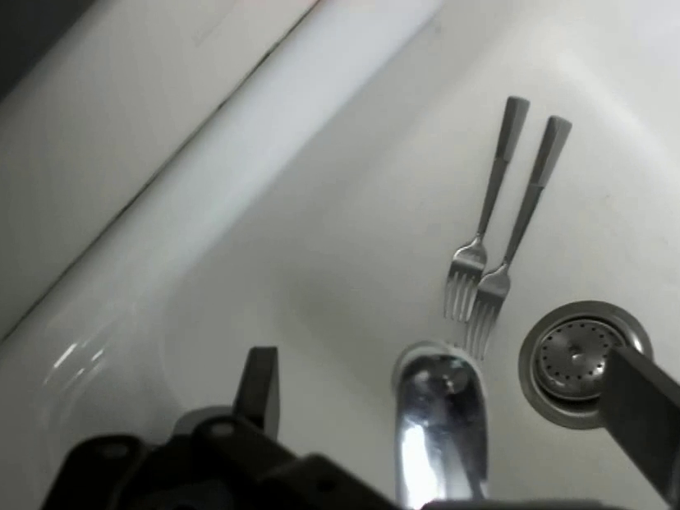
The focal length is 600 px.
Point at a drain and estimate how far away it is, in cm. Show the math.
Pixel: (587, 327)
Endpoints: (540, 413), (617, 307)
Span in the image = sqrt((617 - 540)**2 + (413 - 307)**2) = 131 px
True span ~ 11.2 cm
Depth = focal length * true span / span in the image = 600 * 11.2 / 131 = 51.3 cm
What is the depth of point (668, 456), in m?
0.13
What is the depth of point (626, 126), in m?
0.49
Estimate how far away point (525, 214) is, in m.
0.50
